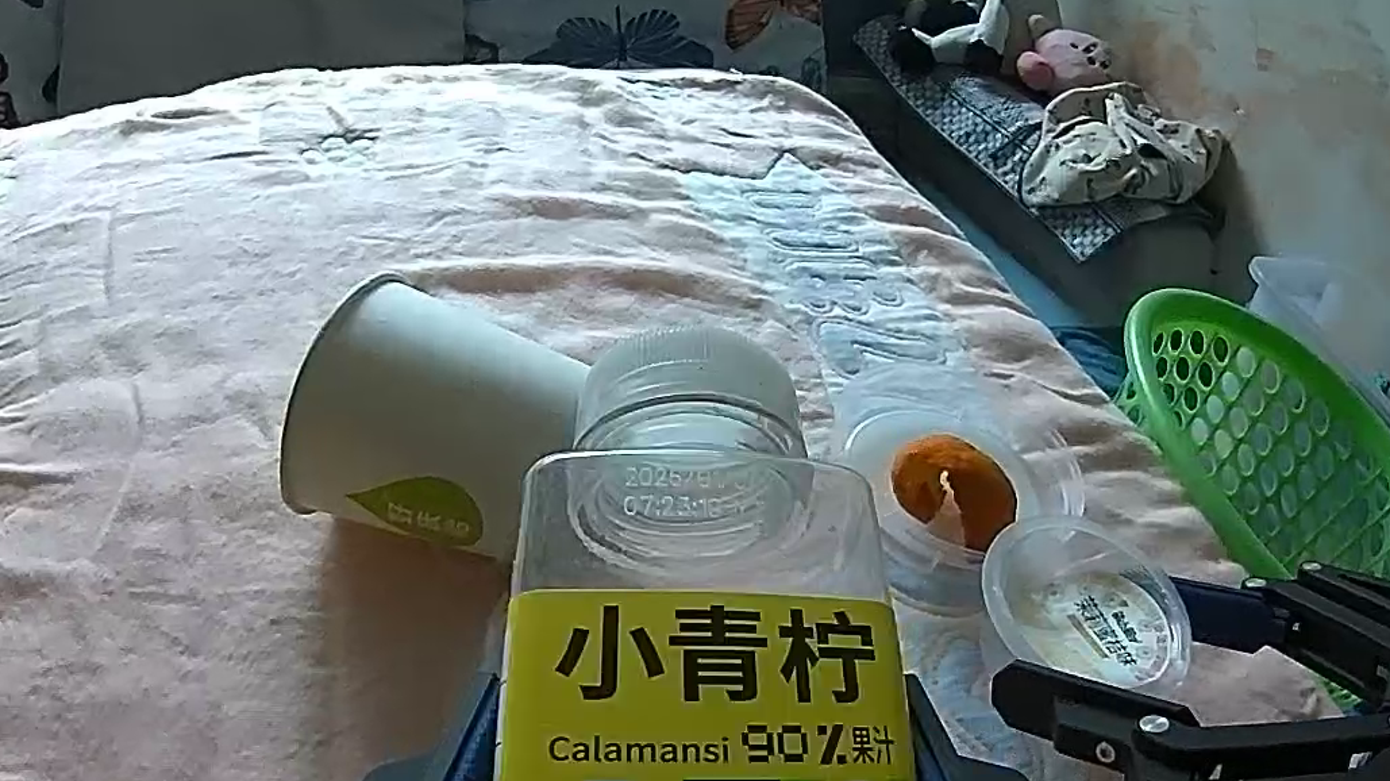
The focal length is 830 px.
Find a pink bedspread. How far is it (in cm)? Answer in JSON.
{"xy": [34, 627], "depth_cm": 18.2}
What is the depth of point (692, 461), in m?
0.12
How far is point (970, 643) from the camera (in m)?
0.24
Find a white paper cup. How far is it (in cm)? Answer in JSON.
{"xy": [418, 414], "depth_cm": 19.2}
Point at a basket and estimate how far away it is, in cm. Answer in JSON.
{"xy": [1296, 469], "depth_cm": 45.2}
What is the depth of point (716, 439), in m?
0.12
